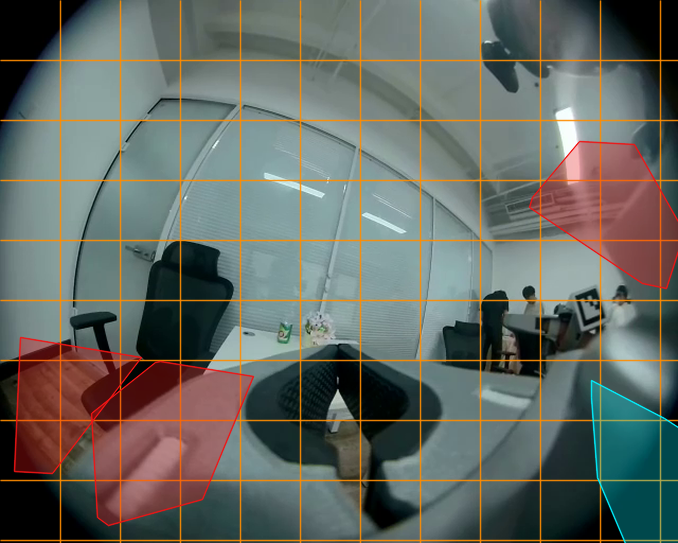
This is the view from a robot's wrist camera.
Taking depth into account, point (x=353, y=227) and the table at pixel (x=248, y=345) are 1.03 m apart.
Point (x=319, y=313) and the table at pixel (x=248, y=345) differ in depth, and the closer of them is the table at pixel (x=248, y=345).
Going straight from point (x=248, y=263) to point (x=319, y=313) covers 0.53 m.
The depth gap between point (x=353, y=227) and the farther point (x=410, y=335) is 0.21 m.
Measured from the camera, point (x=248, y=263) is 0.90 m away.
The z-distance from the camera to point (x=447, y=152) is 2.09 m.
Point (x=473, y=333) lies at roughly 1.41 m from the camera.
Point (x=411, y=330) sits 1.43 m from the camera.
